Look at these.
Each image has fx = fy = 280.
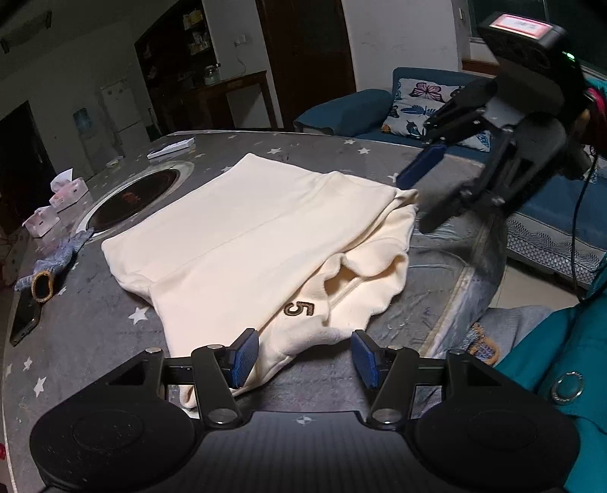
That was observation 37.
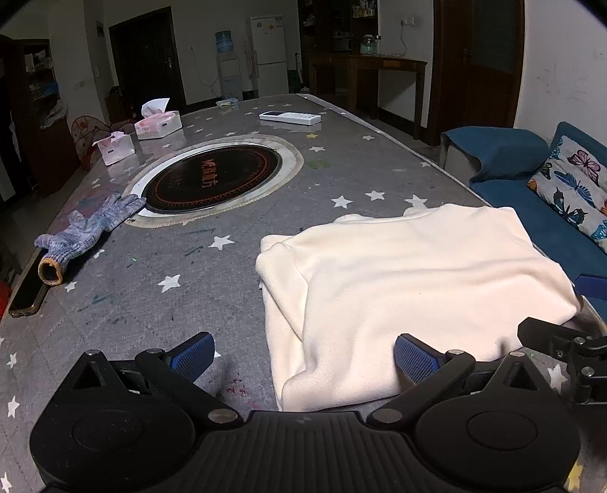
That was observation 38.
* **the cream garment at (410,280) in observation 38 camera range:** 20 centimeters
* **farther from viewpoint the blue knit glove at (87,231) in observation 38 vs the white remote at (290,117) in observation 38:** The white remote
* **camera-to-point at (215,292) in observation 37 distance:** 21 centimeters
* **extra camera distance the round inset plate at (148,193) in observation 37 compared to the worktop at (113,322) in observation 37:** 25 centimeters
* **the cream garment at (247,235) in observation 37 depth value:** 25 centimeters
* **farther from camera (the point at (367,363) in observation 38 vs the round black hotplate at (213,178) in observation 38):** The round black hotplate at (213,178) in observation 38
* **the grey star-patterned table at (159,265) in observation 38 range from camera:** 26 centimeters
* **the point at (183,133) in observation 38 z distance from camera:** 62 centimeters
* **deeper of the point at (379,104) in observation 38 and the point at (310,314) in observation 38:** The point at (379,104) in observation 38
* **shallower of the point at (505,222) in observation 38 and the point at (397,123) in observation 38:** The point at (505,222) in observation 38
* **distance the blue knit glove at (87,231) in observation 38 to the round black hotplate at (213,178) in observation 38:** 21 centimeters
